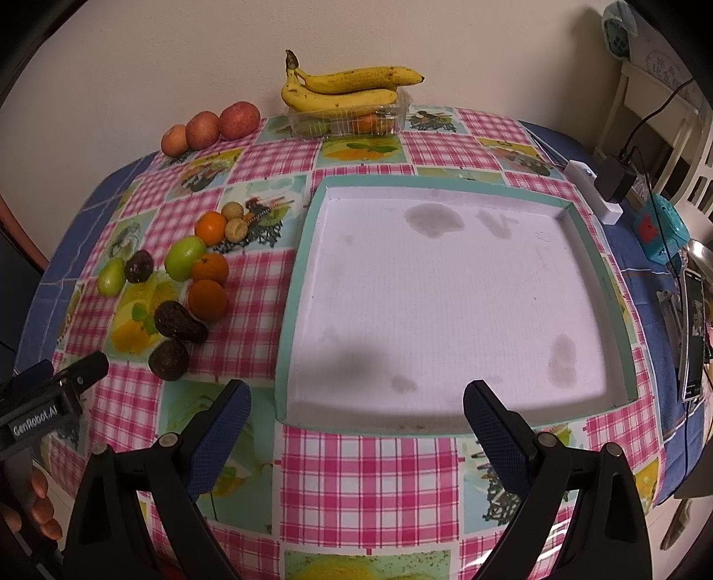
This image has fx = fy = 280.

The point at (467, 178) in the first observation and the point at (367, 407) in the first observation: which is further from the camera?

point at (467, 178) in the first observation

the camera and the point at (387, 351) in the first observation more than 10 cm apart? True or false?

true

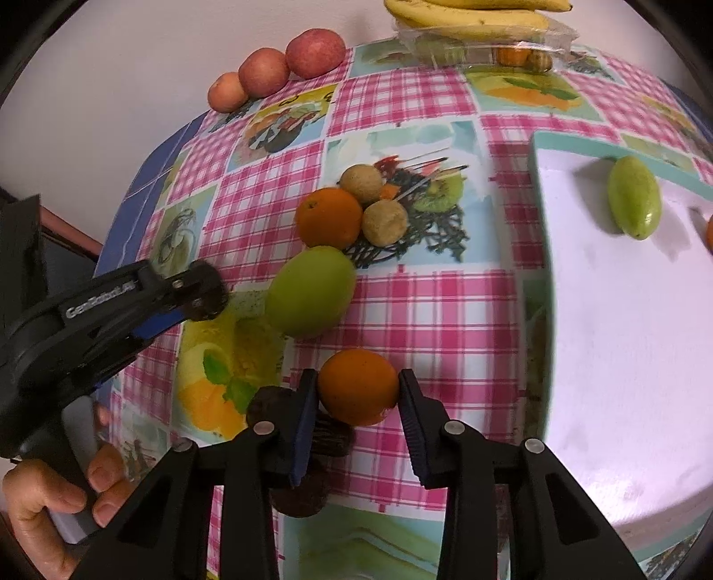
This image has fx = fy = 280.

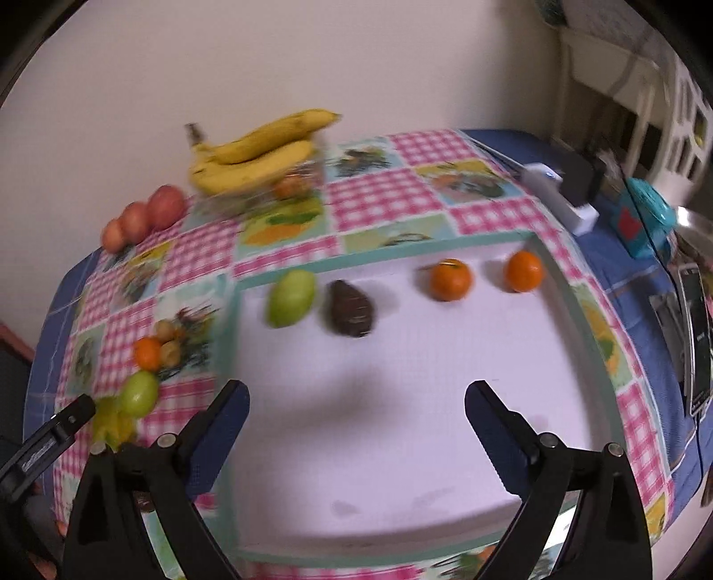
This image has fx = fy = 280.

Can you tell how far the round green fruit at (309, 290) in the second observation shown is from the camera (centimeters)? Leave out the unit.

12.3

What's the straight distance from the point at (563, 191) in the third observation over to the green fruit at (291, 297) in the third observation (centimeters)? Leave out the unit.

33.5

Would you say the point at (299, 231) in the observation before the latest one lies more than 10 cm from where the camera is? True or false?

true

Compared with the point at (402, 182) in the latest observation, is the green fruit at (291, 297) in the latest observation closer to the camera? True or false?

true

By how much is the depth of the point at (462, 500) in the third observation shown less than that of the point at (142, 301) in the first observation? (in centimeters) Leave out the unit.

10.3

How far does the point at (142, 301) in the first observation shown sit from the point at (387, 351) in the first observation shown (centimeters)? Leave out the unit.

27.3

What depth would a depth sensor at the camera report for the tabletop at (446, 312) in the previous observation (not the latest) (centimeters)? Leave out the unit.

13.1

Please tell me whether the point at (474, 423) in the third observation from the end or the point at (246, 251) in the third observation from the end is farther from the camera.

point at (246, 251) in the third observation from the end

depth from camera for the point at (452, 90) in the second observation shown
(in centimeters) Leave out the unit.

16.6

